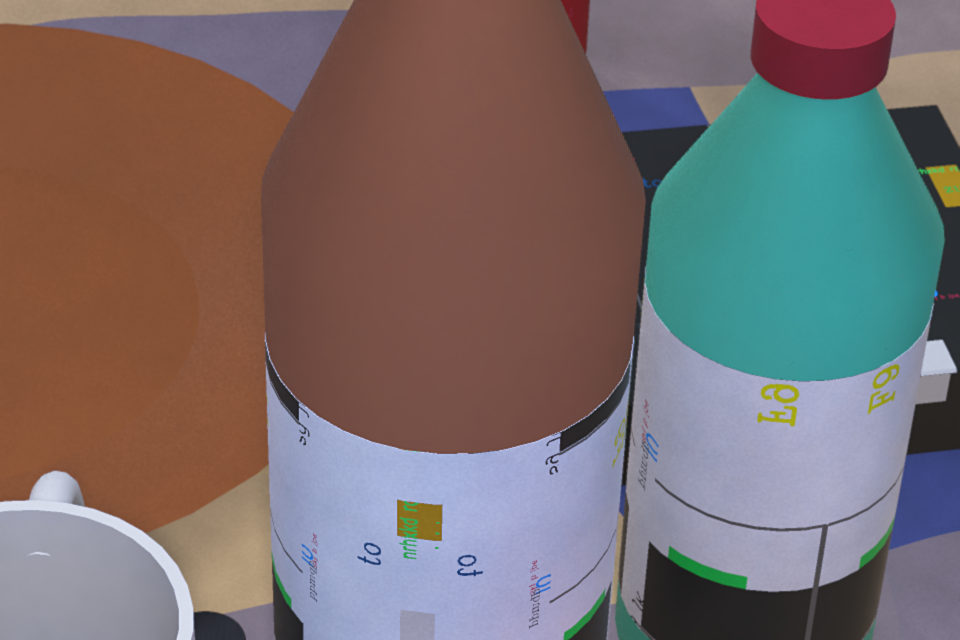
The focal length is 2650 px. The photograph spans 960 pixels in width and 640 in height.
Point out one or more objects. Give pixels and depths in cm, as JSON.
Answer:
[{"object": "bottle", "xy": [780, 347], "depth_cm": 58.7}]

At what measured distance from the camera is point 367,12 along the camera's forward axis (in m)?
0.49

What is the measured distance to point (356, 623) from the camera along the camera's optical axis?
0.56 metres

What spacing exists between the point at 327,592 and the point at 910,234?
0.15 m

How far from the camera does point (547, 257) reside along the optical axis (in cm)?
49.7

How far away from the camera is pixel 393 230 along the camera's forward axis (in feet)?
1.62

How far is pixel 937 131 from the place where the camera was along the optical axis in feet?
2.65

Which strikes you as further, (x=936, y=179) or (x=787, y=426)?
(x=936, y=179)

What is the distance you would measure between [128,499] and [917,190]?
231 mm

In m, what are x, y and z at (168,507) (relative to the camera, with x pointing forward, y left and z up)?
(0.690, 0.081, -0.049)

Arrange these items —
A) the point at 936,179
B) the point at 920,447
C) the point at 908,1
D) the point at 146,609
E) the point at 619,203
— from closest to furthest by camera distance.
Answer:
1. the point at 619,203
2. the point at 146,609
3. the point at 920,447
4. the point at 936,179
5. the point at 908,1

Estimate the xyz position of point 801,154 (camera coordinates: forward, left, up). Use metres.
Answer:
(0.574, -0.070, 0.036)

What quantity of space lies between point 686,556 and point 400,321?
0.540 ft

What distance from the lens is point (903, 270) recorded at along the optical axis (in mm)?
586

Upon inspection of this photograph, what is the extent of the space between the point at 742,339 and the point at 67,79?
0.33 metres

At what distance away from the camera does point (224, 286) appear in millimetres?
780

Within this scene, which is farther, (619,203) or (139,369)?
(139,369)

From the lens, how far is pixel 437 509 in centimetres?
52.8
